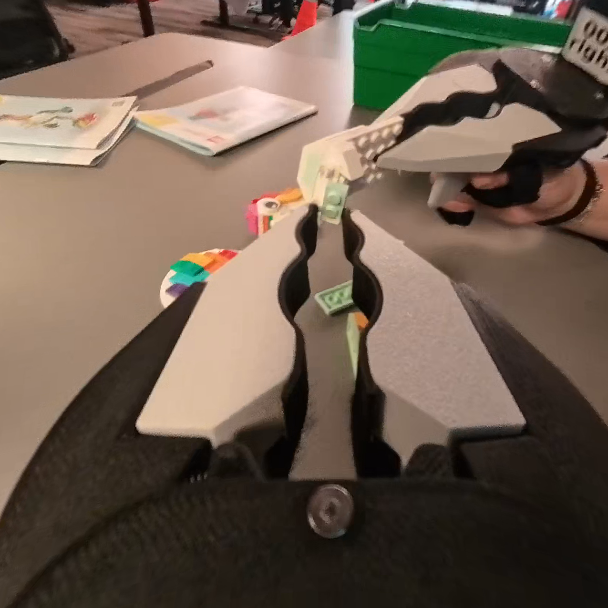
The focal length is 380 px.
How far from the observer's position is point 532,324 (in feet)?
0.77

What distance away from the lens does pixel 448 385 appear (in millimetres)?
72

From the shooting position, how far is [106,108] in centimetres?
41.4

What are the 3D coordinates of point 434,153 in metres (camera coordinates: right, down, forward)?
(0.059, -0.068, 0.159)

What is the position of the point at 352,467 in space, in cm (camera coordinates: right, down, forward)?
(2.3, 6.9, 17.9)

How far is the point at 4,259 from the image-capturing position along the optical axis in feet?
0.85

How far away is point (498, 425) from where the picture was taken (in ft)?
0.21

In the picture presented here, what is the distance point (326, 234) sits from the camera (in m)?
0.29

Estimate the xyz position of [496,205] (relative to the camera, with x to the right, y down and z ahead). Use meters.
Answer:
(0.109, -0.056, 0.201)

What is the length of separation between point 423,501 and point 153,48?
2.450 ft

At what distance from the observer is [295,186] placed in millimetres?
332

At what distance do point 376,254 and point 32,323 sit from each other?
0.21 m

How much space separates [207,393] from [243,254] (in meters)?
0.04

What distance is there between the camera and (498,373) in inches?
2.88

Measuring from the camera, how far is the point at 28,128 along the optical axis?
0.37 metres
